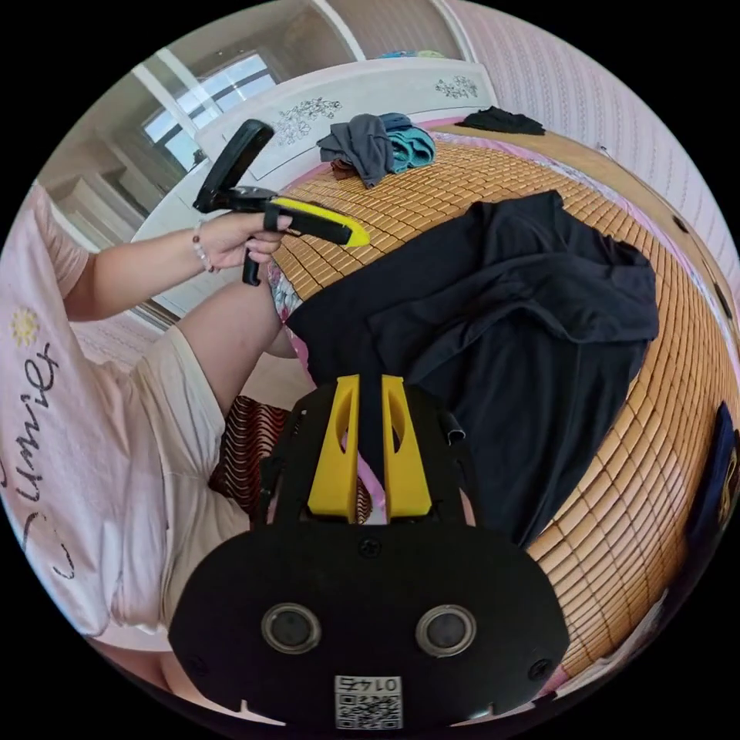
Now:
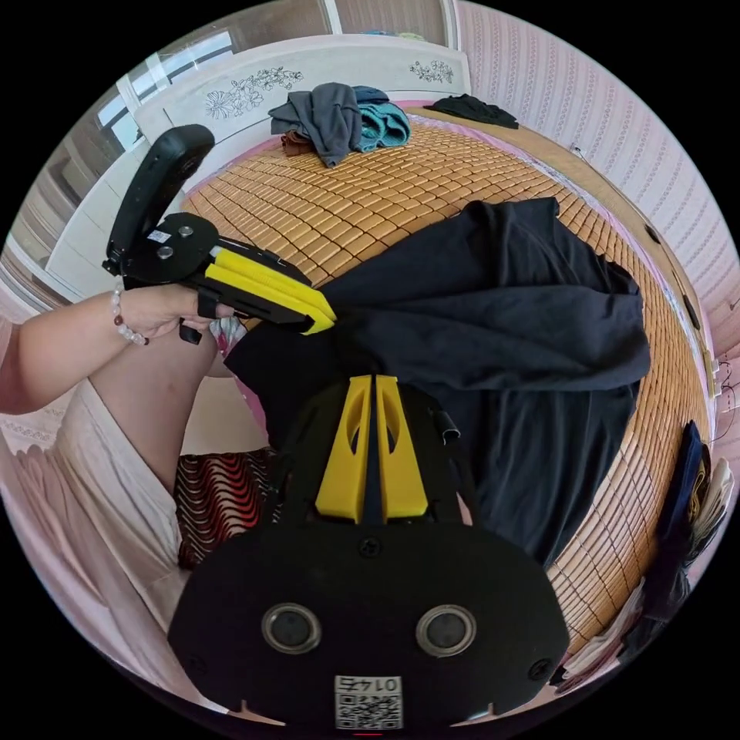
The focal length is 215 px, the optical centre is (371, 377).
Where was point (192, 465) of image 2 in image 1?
[246, 403]
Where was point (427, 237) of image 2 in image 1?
[434, 233]
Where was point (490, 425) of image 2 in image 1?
[473, 359]
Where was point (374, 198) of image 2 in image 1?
[400, 210]
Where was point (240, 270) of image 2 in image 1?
moved
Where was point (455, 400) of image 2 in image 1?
[444, 340]
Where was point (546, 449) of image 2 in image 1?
[529, 386]
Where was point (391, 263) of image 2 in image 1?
[405, 254]
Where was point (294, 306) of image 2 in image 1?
moved
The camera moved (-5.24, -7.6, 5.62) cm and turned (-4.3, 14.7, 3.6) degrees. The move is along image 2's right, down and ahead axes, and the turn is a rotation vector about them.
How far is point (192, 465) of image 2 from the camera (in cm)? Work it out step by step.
Match in image 1: (246, 403)
Lens distortion: too large to triangulate
Depth by eye ≈ 20.3 cm
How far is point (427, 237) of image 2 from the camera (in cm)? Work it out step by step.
Match in image 1: (434, 233)
Lens distortion: too large to triangulate
Depth by eye ≈ 20.5 cm
